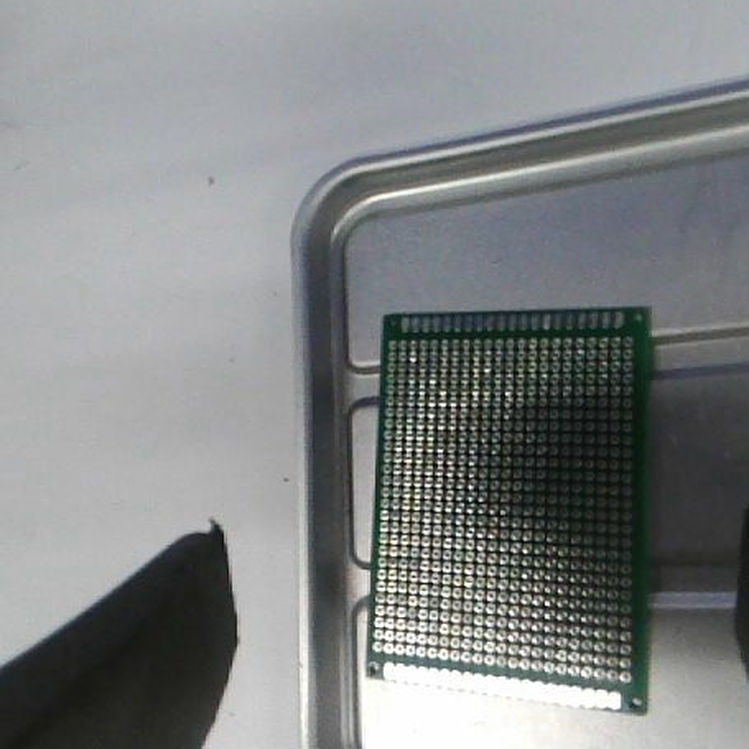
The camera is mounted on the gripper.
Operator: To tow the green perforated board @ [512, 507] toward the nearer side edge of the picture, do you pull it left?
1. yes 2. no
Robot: 2
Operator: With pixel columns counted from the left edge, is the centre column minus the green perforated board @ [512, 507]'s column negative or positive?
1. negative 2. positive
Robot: 1
